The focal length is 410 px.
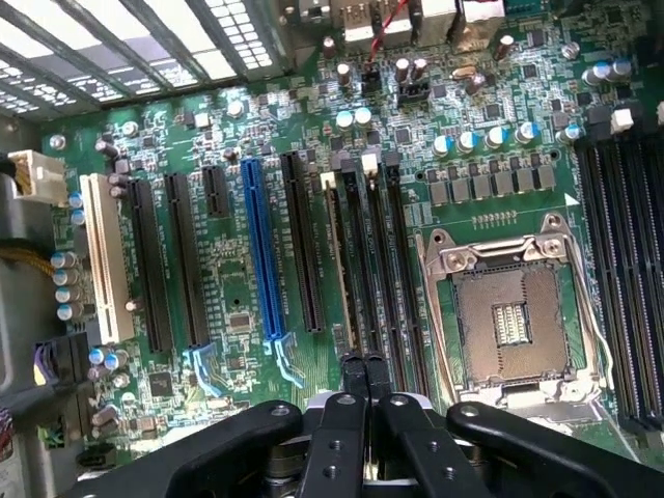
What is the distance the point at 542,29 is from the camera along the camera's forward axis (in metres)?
0.20

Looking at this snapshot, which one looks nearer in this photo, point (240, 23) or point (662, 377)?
point (240, 23)

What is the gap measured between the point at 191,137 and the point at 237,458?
173mm

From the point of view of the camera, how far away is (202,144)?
214mm

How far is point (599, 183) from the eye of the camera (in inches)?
7.65

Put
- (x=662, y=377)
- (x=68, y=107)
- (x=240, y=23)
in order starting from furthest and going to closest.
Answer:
(x=68, y=107), (x=662, y=377), (x=240, y=23)

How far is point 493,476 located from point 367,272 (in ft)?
0.38

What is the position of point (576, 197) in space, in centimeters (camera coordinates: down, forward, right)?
(-2.7, 19.8, 12.0)

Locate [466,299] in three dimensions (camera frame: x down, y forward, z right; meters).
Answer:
(0.022, 0.200, 0.066)

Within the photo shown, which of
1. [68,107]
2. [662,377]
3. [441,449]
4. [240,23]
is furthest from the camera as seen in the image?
[68,107]

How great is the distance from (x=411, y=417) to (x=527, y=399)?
12.1cm

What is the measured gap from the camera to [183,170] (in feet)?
0.70

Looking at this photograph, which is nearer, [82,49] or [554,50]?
[82,49]

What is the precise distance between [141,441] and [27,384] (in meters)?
0.06

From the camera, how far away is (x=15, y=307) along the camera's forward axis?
0.646 feet

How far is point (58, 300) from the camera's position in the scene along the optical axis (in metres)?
0.21

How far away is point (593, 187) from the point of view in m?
0.19

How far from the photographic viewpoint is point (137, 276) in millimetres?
216

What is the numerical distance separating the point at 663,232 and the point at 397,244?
125 mm

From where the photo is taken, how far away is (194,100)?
0.21 meters

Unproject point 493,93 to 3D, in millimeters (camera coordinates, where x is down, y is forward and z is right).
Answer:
(-80, 202, 81)

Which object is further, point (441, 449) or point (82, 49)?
point (82, 49)

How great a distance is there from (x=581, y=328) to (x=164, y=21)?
22.8cm
